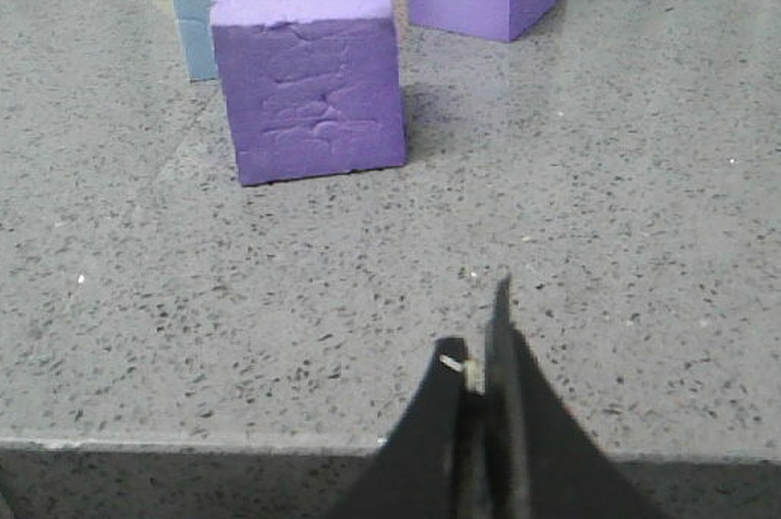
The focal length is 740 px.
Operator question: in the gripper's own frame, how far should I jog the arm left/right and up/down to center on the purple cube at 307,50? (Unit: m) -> 0.056 m left, 0.028 m up
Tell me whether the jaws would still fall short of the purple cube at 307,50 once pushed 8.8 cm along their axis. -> Yes
